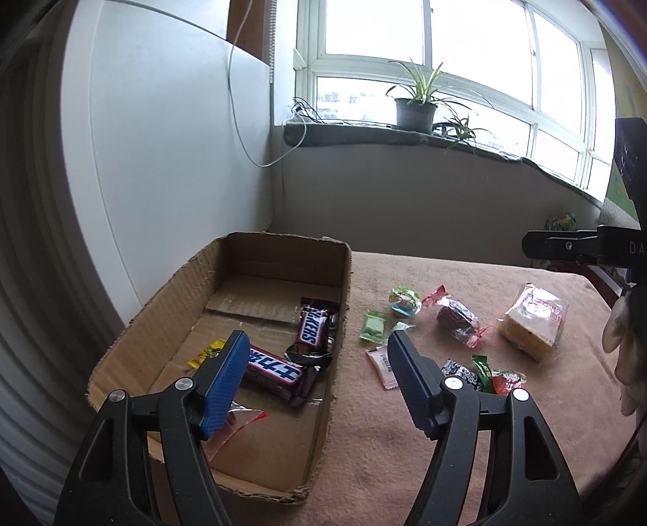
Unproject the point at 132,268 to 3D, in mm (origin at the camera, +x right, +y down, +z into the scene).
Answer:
(-208, 0, 221)

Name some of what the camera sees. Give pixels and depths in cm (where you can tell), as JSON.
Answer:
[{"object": "cardboard box", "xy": [344, 291]}, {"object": "pink cloth", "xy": [364, 452], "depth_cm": 14.5}]

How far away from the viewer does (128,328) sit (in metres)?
0.158

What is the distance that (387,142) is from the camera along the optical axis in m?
0.652

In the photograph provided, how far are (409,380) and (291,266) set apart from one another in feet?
0.791

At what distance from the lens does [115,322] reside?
0.195m

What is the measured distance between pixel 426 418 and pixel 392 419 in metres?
0.128

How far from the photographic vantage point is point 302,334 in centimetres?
21.9

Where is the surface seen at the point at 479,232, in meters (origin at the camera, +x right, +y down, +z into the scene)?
(0.581, -0.132, 0.762)

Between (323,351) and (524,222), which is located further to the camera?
(524,222)

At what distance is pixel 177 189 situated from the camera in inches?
11.52

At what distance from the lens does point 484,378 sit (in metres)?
0.183

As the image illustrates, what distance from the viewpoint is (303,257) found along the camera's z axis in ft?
0.991

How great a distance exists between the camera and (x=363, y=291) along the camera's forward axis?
0.312 metres

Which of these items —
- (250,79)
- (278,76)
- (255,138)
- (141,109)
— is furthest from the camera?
(278,76)

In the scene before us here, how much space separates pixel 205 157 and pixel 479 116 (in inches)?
64.86

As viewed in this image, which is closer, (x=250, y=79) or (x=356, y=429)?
(x=356, y=429)

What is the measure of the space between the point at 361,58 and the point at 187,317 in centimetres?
152.8
